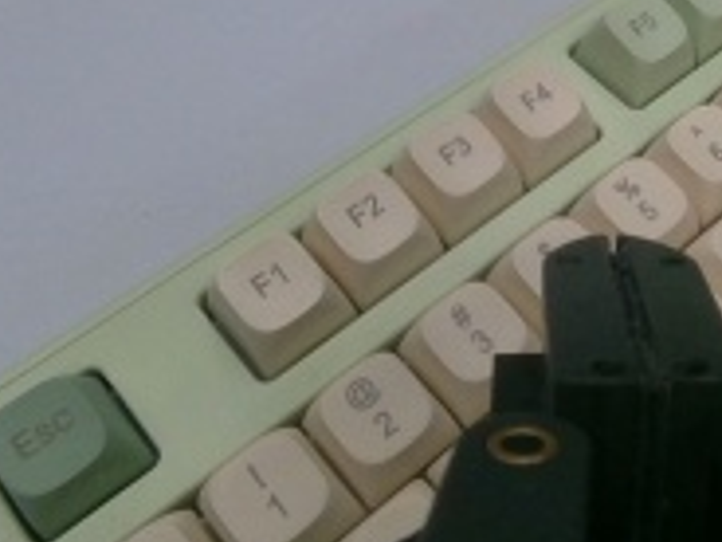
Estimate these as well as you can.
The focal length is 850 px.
Operator: What's the depth of the spot at pixel [355, 379] in this frame? Tell me briefly.
Robot: I'd say 5.1 inches.
Operator: What depth does the camera see the spot at pixel [225, 426] at? Tell me briefly.
Robot: Close to 5.4 inches.
Operator: Which has the larger depth value, the spot at pixel [139, 147] or the spot at pixel [143, 343]? Tell me briefly.
Robot: I think the spot at pixel [139, 147].
